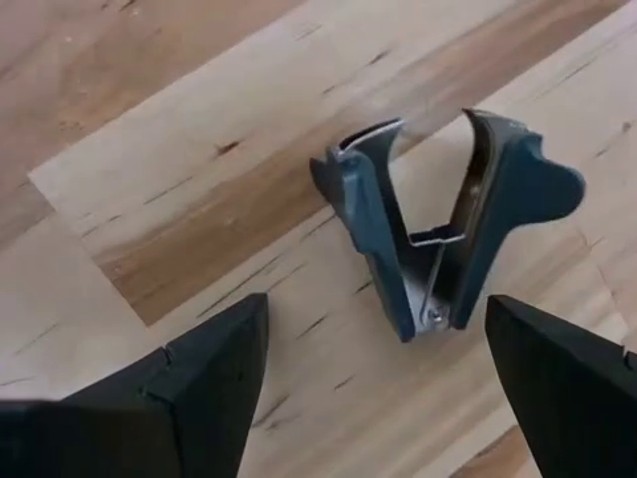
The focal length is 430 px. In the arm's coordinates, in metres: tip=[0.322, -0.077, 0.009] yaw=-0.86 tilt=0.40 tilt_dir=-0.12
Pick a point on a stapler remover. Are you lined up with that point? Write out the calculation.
Stapler remover: at (485, 213)
Where the gripper would land: (377, 317)
Gap right in the picture ≈ 0.019 m
Gap up in the picture ≈ 0.026 m
Picture right, in the arm's axes = (cos(yaw), sin(yaw)) = (cos(-0.86), sin(-0.86)) = (0.652, -0.758)
Picture up, in the arm's axes = (-sin(yaw), cos(yaw)) = (0.758, 0.652)
Move = gap right × picture right + gap up × picture up = 0.019 × (0.652, -0.758) + 0.026 × (0.758, 0.652) = (0.032, 0.003) m
Goal = tip + move = (0.322, -0.077) + (0.032, 0.003) = (0.354, -0.074) m
Length of the move = √(0.032² + 0.003²) = 0.032 m
Lined up (within 0.02 m)? 0.032 ≥ 0.02, so no
